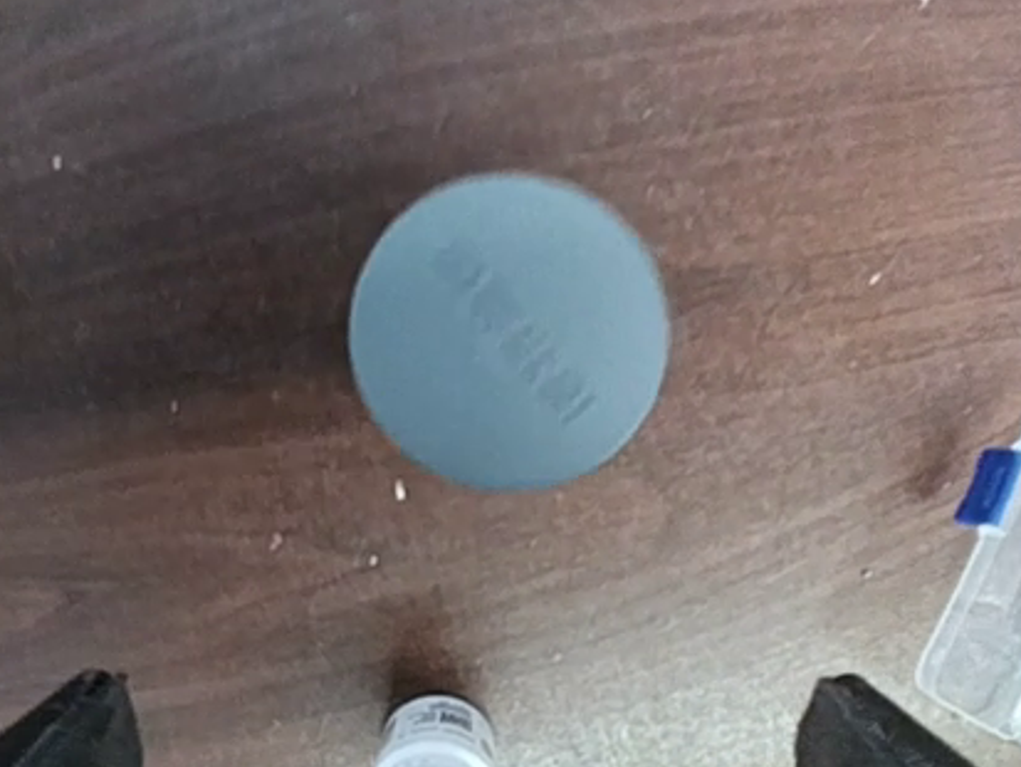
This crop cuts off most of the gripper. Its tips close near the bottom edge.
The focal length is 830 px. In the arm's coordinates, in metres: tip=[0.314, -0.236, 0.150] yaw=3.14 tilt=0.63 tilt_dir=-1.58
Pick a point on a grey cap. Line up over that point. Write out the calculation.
Grey cap: pixel (508, 337)
Where the gripper would land: (467, 585)
Error right in the picture ~ 0.006 m
Error up in the picture ~ 0.054 m
Picture right, in the arm's axes = (cos(yaw), sin(yaw)) = (cos(3.14), sin(3.14)) = (-1.000, 0.002)
Picture up, in the arm's axes = (-sin(yaw), cos(yaw)) = (-0.002, -1.000)
Move = error right * picture right + error up * picture up = 0.006 * (-1.000, 0.002) + 0.054 * (-0.002, -1.000) = (-0.006, -0.054) m
Target = tip + move = (0.314, -0.236) + (-0.006, -0.054) = (0.308, -0.290) m
Distance to move = sqrt((-0.006)**2 + (-0.054)**2) = 0.054 m
Lined up before moving (within 0.02 m)? 0.054 >= 0.02, so no
